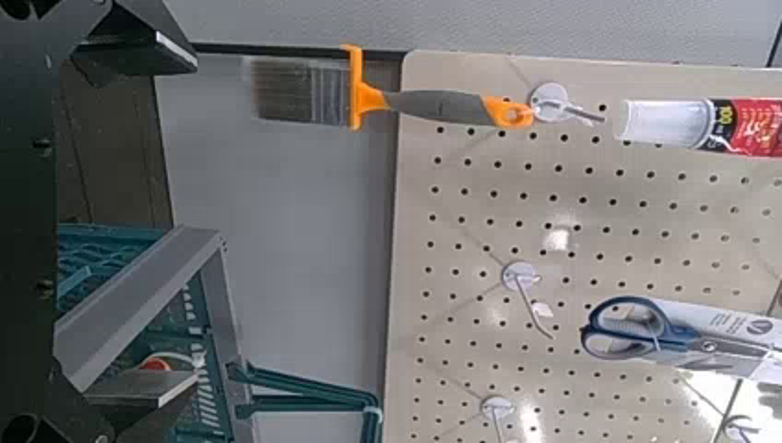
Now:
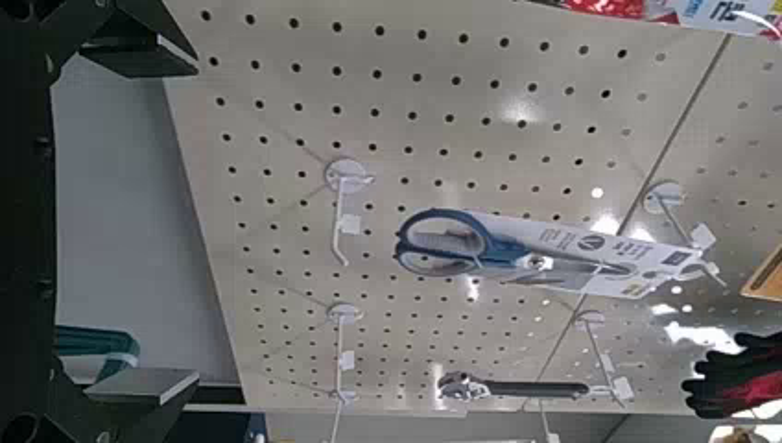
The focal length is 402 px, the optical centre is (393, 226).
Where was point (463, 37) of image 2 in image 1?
[619, 172]
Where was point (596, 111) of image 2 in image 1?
[728, 223]
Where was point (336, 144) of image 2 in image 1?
[515, 250]
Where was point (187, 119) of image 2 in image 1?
[404, 230]
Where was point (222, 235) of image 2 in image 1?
[405, 325]
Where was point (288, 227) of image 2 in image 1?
[462, 320]
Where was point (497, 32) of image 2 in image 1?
[645, 168]
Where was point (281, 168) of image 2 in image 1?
[467, 269]
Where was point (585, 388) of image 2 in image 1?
out of view
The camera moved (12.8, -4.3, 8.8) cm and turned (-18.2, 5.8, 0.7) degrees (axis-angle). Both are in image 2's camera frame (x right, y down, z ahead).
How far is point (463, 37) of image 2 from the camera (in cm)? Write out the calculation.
In image 1: (619, 172)
Lens distortion: small
Corrected for the turn = (619, 172) rotated by (18.2, -5.8, -0.7) degrees = (585, 35)
Disparity in x = 585 − 463 = 122 px
Pixels from centre = 585 − 393 = 192 px
Depth = (focal length × move right − pixels from centre × move ahead) / disparity = (402 × 12.8 − 192 × 8.8) / 122 = (5145.6 − 1689.6) / 122 = 3456 / 122 = 28.3 cm
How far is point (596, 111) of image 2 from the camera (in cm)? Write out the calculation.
In image 1: (728, 223)
Lens distortion: small
Corrected for the turn = (728, 223) rotated by (18.2, -5.8, -0.7) degrees = (679, 92)
Disparity in x = 679 − 596 = 83 px
Pixels from centre = 679 − 393 = 286 px
Depth = (focal length × move right − pixels from centre × move ahead) / disparity = (402 × 12.8 − 286 × 8.8) / 83 = (5145.6 − 2516.8) / 83 = 2628.8 / 83 = 31.7 cm
